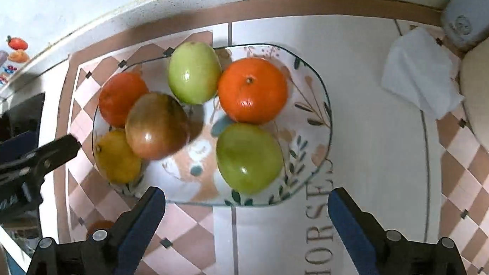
more remote of the yellow fruit located at 118,164 and the plate	plate
width of the green apple located at 248,153 (mm)	56
the brown fruit located at 157,127 z distance from camera (mm)	179
